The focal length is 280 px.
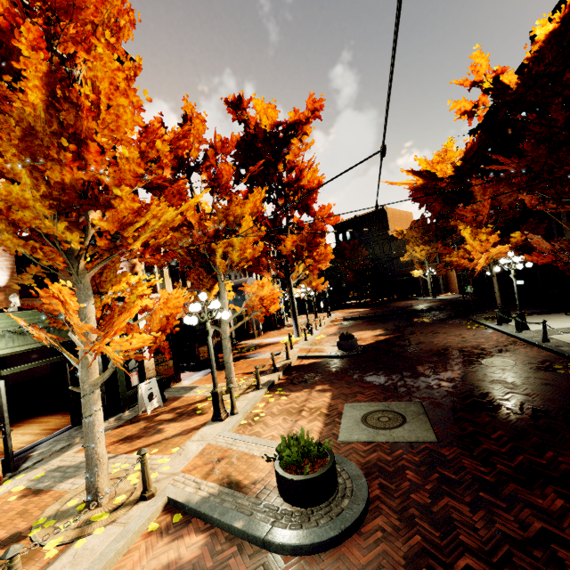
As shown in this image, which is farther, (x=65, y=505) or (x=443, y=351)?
(x=443, y=351)

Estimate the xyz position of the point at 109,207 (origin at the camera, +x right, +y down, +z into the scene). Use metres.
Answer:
(-2.89, -1.27, 4.70)

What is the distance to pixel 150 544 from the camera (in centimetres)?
436

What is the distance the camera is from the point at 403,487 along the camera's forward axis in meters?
4.76

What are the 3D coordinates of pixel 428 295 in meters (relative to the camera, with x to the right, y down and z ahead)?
(19.84, 1.41, 39.31)

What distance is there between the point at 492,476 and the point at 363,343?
1137 cm

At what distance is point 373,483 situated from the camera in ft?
16.3

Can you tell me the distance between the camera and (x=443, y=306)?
2631cm

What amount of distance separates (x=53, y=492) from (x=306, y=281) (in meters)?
25.5

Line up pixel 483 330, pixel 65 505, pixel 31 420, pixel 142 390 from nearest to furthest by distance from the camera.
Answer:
pixel 65 505
pixel 142 390
pixel 31 420
pixel 483 330

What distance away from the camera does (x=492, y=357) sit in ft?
34.6

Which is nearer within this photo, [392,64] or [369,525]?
[392,64]

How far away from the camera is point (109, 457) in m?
6.97

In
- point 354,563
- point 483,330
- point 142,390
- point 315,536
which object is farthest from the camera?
point 483,330

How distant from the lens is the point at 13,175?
412 cm

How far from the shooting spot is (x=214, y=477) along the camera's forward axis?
220 inches

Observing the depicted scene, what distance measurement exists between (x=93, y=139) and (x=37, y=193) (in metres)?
1.18

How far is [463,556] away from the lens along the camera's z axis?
349cm

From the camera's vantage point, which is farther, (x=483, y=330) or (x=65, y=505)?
(x=483, y=330)

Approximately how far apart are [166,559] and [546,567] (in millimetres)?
4765

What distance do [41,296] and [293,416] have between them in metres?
6.53

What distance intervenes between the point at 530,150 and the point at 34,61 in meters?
10.5

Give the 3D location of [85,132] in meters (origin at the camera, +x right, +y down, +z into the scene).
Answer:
(-3.00, -2.30, 4.30)
